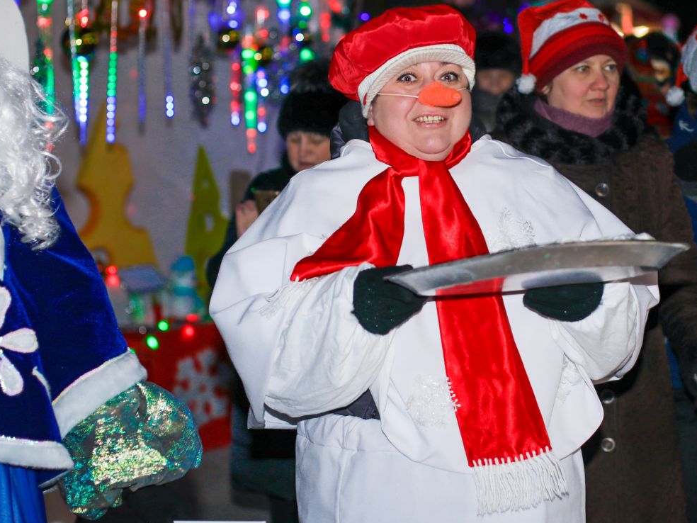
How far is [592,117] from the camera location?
10.8ft

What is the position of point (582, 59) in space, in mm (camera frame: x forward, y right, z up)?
(3266, 675, 583)

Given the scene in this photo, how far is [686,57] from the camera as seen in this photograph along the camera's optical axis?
12.4 ft

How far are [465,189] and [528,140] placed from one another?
2.75 feet

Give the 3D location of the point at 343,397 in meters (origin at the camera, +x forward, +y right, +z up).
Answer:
(2.34, -0.01, -0.27)

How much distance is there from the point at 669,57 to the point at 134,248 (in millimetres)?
4090

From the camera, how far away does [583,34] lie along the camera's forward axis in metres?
3.28

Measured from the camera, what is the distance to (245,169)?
8100 millimetres

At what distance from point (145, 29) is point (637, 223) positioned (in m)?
5.29

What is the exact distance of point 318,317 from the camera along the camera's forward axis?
2.31 meters

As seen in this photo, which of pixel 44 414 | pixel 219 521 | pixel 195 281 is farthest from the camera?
pixel 195 281

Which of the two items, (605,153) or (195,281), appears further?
(195,281)

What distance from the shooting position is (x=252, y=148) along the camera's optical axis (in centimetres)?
804

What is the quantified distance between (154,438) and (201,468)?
409 cm

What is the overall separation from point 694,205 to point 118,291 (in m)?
4.47

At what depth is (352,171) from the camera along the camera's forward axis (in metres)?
2.55

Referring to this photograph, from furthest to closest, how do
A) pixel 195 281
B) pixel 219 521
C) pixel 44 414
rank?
pixel 195 281 > pixel 219 521 > pixel 44 414

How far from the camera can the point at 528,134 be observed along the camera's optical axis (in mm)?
3320

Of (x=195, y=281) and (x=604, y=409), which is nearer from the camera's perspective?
(x=604, y=409)

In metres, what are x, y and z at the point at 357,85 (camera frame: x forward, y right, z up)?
(2.57, 0.02, 0.39)

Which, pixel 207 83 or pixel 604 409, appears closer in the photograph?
pixel 604 409

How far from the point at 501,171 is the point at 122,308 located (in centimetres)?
490

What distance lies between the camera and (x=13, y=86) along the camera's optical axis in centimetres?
259
